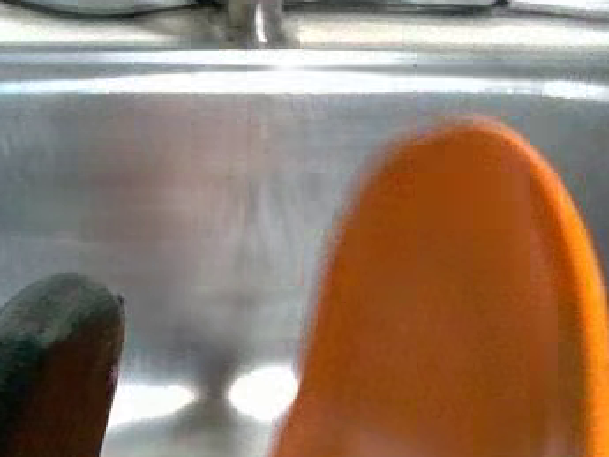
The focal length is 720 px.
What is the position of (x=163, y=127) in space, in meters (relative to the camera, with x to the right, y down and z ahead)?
(-0.061, -0.044, 0.306)

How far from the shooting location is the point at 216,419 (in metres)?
0.348

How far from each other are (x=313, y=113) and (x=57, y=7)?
0.141 m

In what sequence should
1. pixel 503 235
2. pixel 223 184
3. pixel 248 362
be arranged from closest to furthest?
pixel 503 235, pixel 223 184, pixel 248 362

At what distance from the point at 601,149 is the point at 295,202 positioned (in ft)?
0.494

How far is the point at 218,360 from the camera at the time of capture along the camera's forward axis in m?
0.364

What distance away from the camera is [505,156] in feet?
0.344

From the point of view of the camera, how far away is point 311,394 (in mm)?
157

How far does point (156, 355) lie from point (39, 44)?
158 mm

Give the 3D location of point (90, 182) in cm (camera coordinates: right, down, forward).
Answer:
(-9.3, -2.0, 30.7)

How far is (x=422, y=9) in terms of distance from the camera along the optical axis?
0.400m

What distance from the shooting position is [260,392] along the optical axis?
36.5 cm

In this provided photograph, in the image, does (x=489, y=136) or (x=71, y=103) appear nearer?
(x=489, y=136)

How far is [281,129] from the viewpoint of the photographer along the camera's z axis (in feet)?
1.049

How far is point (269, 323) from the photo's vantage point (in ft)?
1.206

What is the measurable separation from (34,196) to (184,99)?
0.077 m

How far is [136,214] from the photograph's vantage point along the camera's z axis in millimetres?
320

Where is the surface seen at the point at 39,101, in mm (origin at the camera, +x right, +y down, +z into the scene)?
(-108, -52, 286)

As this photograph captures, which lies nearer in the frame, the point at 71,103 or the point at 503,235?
the point at 503,235

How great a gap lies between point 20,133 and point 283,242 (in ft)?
0.425

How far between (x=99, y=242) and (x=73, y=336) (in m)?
0.251

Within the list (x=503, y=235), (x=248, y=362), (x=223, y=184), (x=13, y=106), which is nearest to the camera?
(x=503, y=235)
